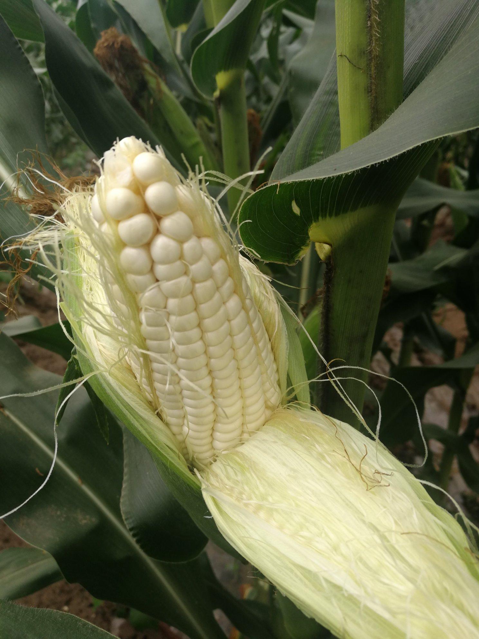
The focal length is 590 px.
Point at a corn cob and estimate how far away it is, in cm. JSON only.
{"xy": [185, 304], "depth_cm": 20.5}
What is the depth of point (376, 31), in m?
0.200
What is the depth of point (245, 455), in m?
0.242
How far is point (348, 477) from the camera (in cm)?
22.6
